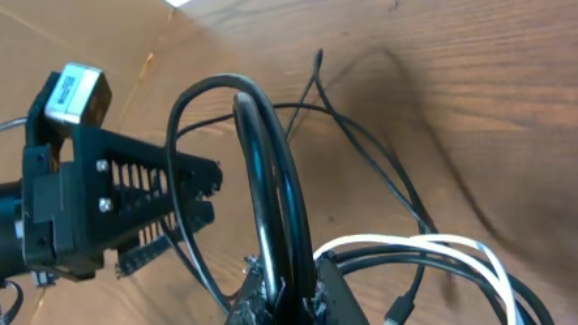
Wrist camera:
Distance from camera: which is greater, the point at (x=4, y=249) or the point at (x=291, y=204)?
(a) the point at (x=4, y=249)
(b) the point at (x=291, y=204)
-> a
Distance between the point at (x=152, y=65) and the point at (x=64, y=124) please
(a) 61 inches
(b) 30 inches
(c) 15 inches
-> b
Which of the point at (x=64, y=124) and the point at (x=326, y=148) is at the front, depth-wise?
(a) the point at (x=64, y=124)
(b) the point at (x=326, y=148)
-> a
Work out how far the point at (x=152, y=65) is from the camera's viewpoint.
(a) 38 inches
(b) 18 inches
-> a
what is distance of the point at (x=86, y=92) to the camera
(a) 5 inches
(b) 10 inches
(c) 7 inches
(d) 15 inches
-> b
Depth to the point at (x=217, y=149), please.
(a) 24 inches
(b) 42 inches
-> a
